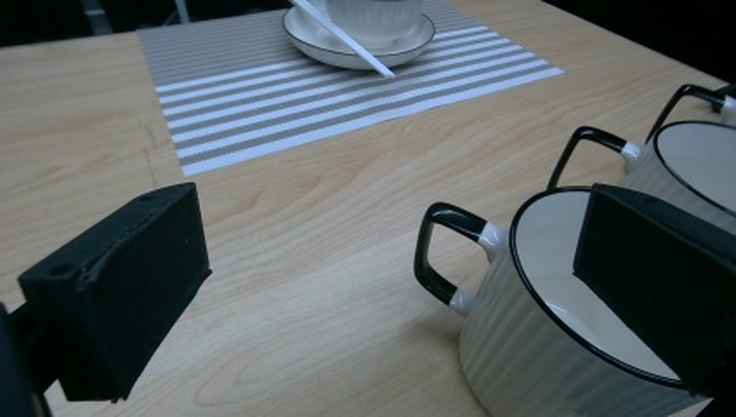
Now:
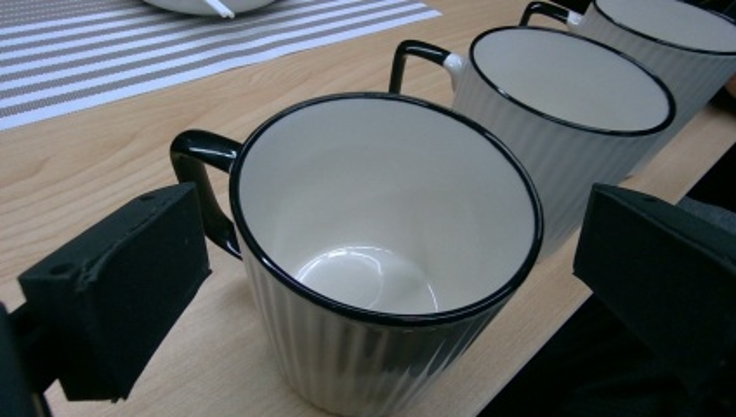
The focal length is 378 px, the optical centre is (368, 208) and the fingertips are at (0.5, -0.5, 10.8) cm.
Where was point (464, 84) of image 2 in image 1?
[640, 169]
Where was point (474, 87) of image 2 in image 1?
[653, 174]
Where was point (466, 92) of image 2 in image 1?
[641, 177]
